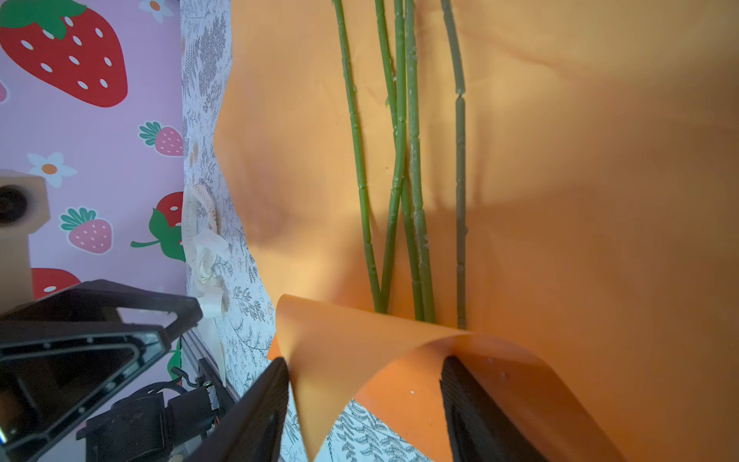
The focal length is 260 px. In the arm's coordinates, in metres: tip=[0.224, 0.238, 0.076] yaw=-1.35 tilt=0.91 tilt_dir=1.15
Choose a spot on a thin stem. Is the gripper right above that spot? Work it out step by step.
Thin stem: pixel (368, 258)
Going straight down, the gripper lands at: (362, 373)
Gap right in the image: about -0.055 m (measured parallel to the ground, though from here the point appears right of the landing spot)
Gap up in the image: about 0.031 m
Image right, in the arm's axes = (cos(yaw), sin(yaw)) = (cos(-1.35), sin(-1.35)) = (0.219, -0.976)
Image up, in the arm's axes = (-sin(yaw), cos(yaw)) = (0.976, 0.219)
Move = gap right * image right + gap up * image up = -0.055 * (0.219, -0.976) + 0.031 * (0.976, 0.219) = (0.018, 0.060) m
New position = tip + move = (0.224, 0.238) + (0.018, 0.060) = (0.242, 0.298) m
Distance to move = sqrt(0.018^2 + 0.060^2) = 0.063 m
Lined up (within 0.02 m)? 0.063 >= 0.02, so no
